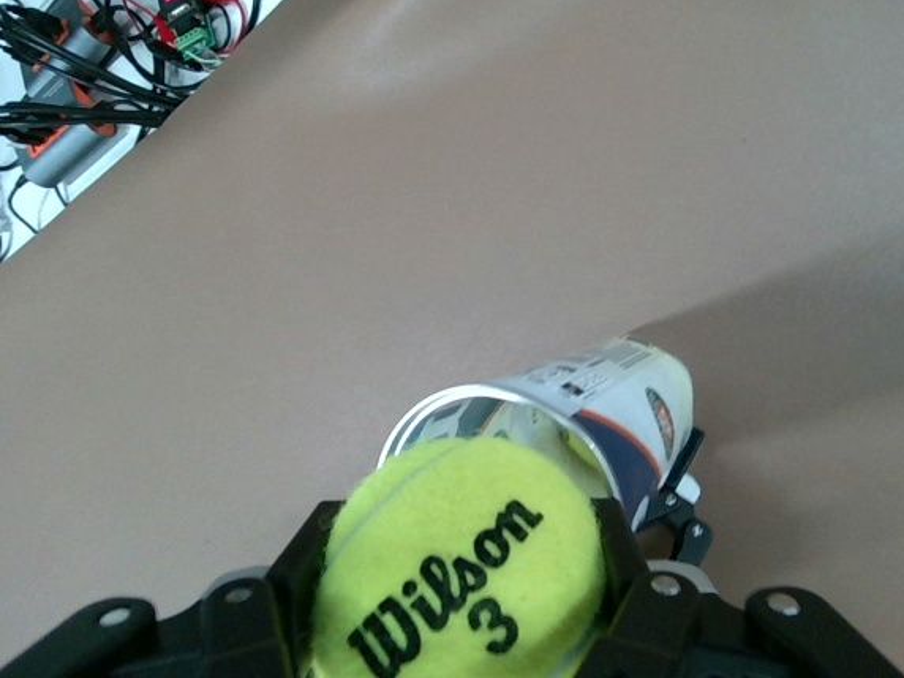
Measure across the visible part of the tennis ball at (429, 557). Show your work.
Real span: about 5.9 cm
Opposite edges: (324, 557), (601, 557)
Span in pixels = 601 - 324 = 277 px
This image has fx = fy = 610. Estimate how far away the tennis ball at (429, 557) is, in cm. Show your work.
Depth = focal length * real span / span in pixels = 610 * 5.9 / 277 = 13.0 cm
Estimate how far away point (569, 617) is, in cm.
12.1
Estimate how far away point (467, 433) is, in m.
0.17
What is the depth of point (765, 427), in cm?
33.7
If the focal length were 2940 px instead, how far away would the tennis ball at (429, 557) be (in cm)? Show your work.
Depth = focal length * real span / span in pixels = 2940 * 5.9 / 277 = 62.6 cm
